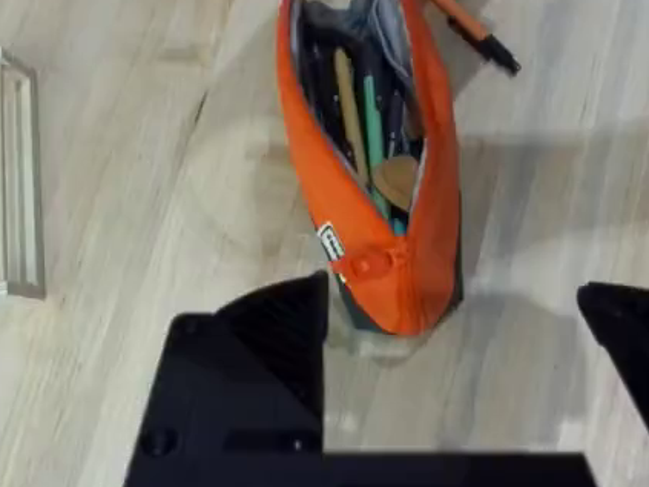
the spot at pixel (3, 288) depth ... 37.7 centimetres.
the spot at pixel (92, 177) or the spot at pixel (577, 320) farther away ... The spot at pixel (92, 177).
estimated depth of the spot at pixel (62, 283) ... 41.7 centimetres.
the spot at pixel (72, 415) distance from lens ... 39.6 centimetres.
the spot at pixel (338, 31) z-depth ... 39.3 centimetres.
